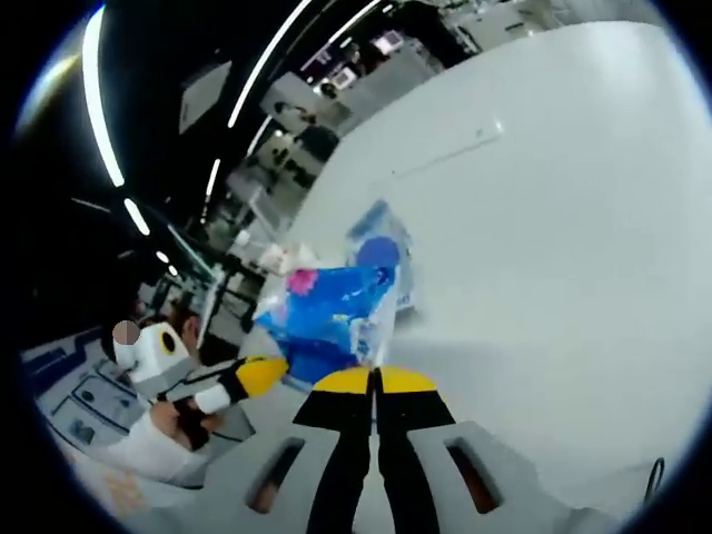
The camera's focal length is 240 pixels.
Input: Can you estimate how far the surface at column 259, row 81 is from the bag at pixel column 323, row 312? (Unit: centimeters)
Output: approximately 483.8 cm
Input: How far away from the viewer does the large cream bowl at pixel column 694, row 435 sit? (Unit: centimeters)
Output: no large cream bowl in view
